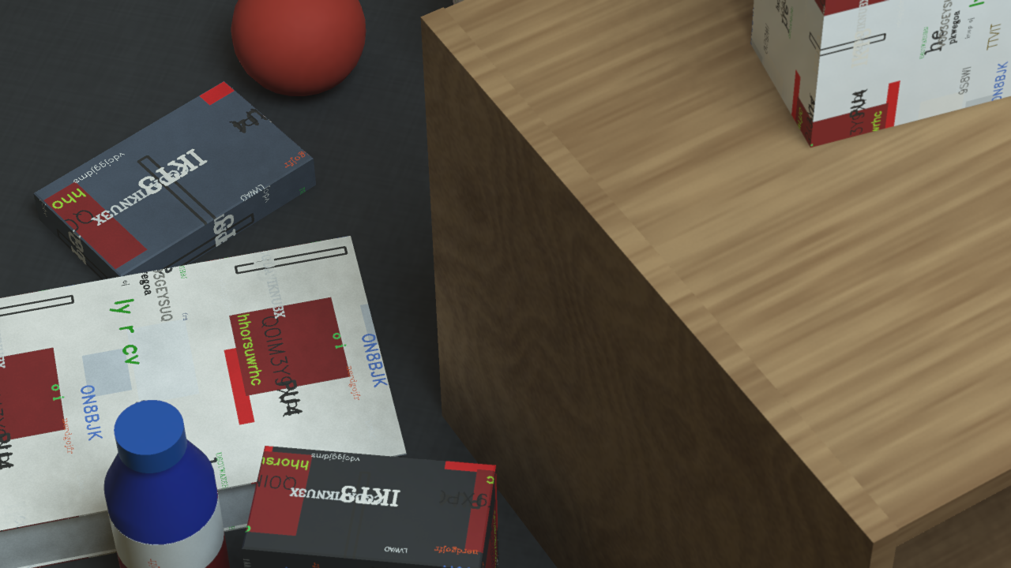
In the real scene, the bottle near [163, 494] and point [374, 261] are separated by 0.9 ft, point to point.
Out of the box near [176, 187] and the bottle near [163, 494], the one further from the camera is the box.
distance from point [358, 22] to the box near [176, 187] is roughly 0.4 ft
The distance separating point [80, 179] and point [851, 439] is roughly 1.8 ft.
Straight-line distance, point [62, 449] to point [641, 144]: 1.2 ft.
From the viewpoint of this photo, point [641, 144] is 3.4 ft away.
